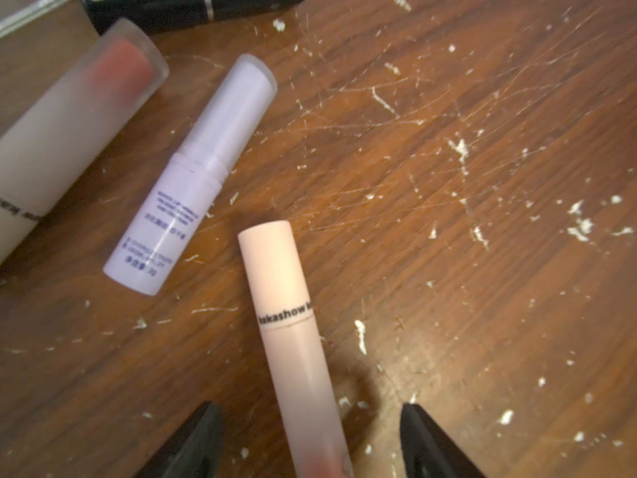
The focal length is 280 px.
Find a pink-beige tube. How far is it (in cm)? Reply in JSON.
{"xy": [280, 295], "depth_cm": 9.0}
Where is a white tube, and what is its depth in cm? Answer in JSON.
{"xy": [161, 229], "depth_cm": 8.7}
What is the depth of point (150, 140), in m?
0.106
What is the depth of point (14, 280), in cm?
9.4
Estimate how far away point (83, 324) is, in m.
0.096
